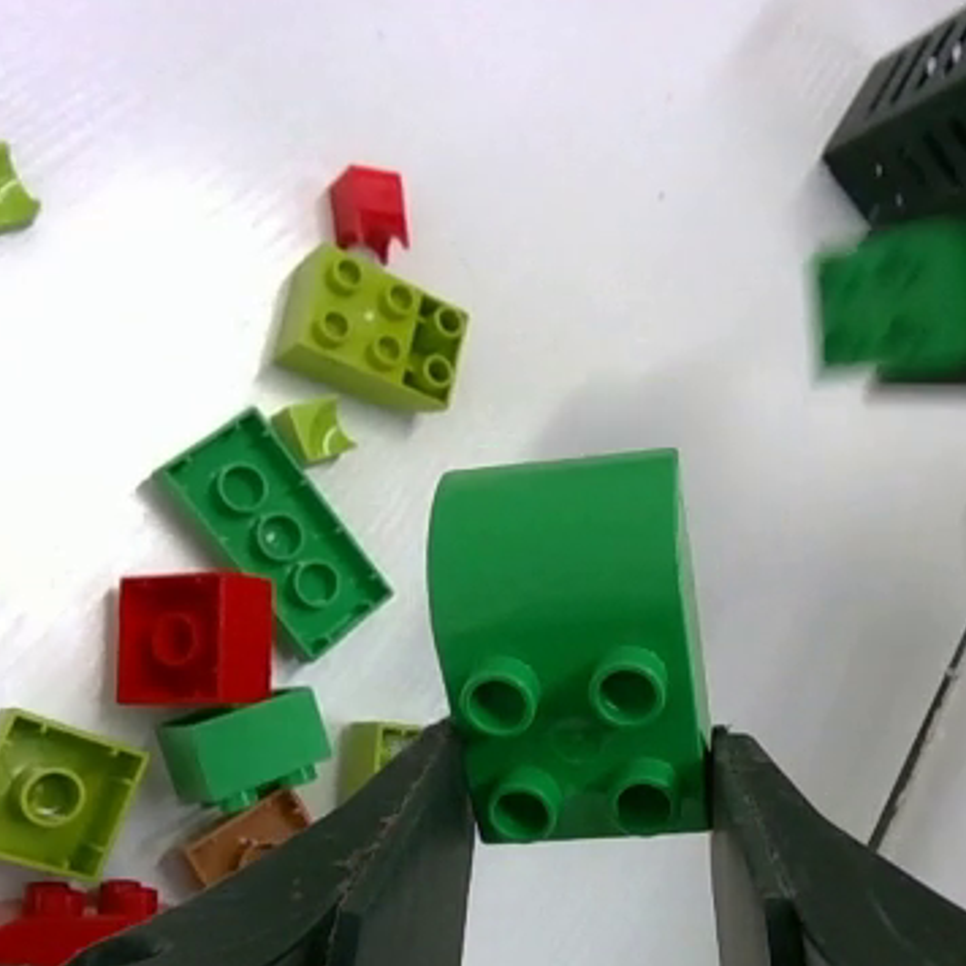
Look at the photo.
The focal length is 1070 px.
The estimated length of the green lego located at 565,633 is 5.1 centimeters.
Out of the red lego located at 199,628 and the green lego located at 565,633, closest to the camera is the green lego.
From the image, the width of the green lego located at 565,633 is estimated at 3.3 centimeters.
